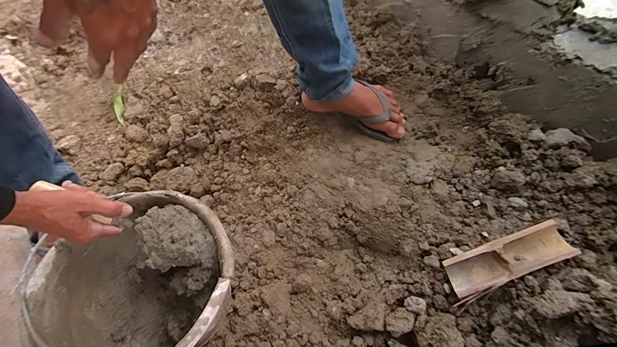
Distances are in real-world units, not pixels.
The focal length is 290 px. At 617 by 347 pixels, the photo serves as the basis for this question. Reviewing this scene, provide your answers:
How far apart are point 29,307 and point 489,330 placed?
0.69 metres

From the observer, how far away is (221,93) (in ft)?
2.35

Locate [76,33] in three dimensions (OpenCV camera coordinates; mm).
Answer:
(-724, -438, 899)

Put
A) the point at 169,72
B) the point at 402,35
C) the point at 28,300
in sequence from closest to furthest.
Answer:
1. the point at 28,300
2. the point at 402,35
3. the point at 169,72

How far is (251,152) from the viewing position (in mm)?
690

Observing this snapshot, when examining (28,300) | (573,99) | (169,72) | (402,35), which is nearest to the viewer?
(28,300)

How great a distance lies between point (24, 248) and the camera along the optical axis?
2.044 ft

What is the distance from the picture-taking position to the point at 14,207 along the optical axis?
356 millimetres

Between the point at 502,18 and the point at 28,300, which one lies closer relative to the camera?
the point at 28,300

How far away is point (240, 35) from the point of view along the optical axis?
0.75 m

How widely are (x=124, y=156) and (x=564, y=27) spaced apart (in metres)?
0.94

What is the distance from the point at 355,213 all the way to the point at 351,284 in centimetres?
14.1

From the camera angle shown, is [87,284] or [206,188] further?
[206,188]

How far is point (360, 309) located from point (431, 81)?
0.48 m

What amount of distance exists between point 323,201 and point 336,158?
101 mm

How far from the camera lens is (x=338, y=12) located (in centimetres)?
47.3

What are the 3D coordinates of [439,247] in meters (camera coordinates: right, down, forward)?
(0.235, 0.134, 0.518)

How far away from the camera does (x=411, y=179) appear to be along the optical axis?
58.5cm

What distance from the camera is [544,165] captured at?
19.60 inches

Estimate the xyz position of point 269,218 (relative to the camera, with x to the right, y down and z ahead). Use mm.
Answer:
(-87, 98, 635)

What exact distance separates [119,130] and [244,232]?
462mm

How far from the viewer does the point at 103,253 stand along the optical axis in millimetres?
524
